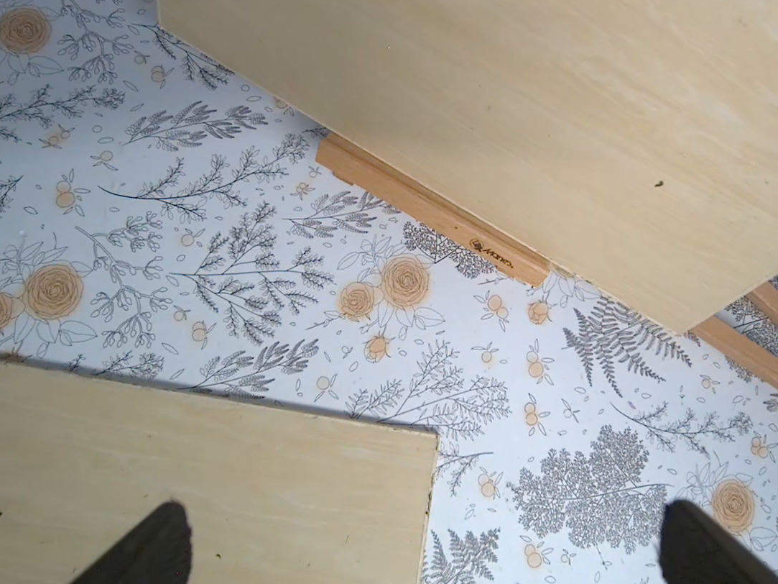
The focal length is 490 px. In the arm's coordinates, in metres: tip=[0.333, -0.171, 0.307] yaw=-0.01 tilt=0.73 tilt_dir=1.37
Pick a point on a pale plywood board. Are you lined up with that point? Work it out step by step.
Pale plywood board: at (751, 13)
Where the gripper would land if lowered vertically: (356, 413)
Error right in the image ≈ 0.165 m
Error up in the image ≈ 0.178 m
Image right, in the arm's axes = (cos(yaw), sin(yaw)) = (cos(-0.01), sin(-0.01)) = (1.000, -0.010)
Image up, in the arm's axes = (-sin(yaw), cos(yaw)) = (0.010, 1.000)
Move = error right × image right + error up × image up = 0.165 × (1.000, -0.010) + 0.178 × (0.010, 1.000) = (0.167, 0.176) m
New position = tip + move = (0.333, -0.171) + (0.167, 0.176) = (0.500, 0.005) m
Distance to move = √(0.167² + 0.176²) = 0.243 m
Lined up (within 0.02 m)? 0.243 ≥ 0.02, so no
